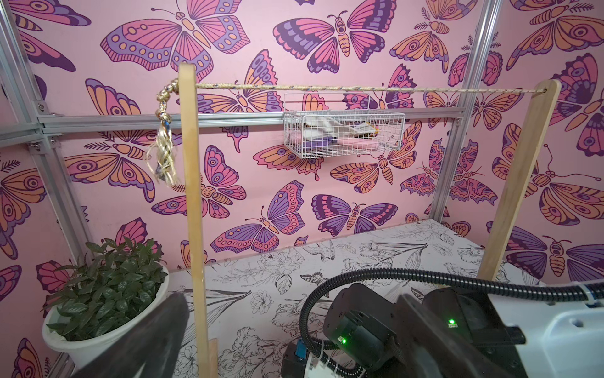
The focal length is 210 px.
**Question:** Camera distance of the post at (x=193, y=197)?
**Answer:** 19.4 centimetres

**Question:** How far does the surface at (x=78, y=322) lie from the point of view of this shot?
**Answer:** 30.8 centimetres

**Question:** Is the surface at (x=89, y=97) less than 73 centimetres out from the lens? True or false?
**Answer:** true

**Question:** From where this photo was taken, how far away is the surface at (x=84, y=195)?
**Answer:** 49.2 centimetres

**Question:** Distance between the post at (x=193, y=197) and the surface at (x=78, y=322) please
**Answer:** 30.6 centimetres

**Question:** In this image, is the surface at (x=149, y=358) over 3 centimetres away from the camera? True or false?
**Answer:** true

